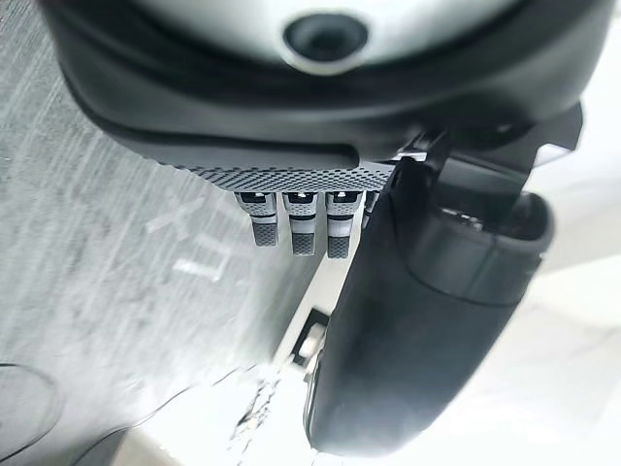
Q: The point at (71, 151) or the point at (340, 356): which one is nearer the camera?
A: The point at (340, 356).
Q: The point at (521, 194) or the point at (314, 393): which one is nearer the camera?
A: The point at (521, 194).
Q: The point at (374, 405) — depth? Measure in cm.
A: 7.8 centimetres.
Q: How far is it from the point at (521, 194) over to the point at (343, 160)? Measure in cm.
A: 3.9 centimetres.
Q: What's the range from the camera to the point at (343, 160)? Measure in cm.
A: 7.1 centimetres.
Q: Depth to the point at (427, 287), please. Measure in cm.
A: 6.2 centimetres.
